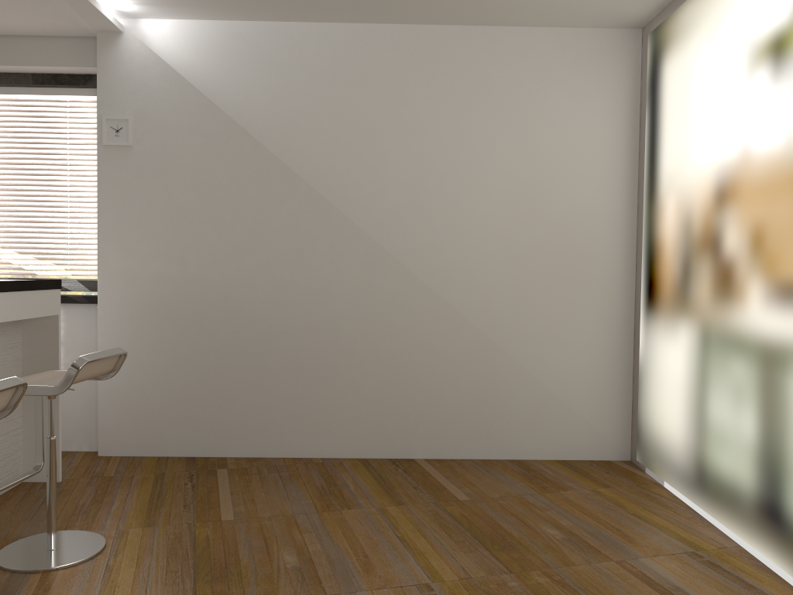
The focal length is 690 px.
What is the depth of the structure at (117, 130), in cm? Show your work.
Opposite edges: (102, 130), (132, 130)
Physical span ≈ 19.0 cm
Span in the image = 132 - 102 = 30 px
Depth = focal length * physical span / span in the image = 690 * 19.0 / 30 = 437.0 cm
